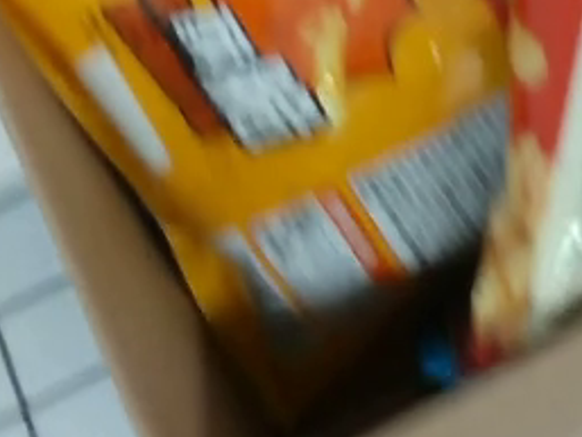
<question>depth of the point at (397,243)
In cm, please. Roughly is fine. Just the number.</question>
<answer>39</answer>
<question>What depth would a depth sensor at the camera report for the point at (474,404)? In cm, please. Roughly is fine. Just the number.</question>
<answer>30</answer>
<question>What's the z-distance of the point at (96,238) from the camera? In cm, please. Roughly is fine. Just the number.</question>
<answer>38</answer>
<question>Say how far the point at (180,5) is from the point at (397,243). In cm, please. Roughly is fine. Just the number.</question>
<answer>9</answer>
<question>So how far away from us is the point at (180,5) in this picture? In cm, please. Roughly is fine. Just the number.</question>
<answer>40</answer>
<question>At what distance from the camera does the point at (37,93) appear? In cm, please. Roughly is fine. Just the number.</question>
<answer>40</answer>
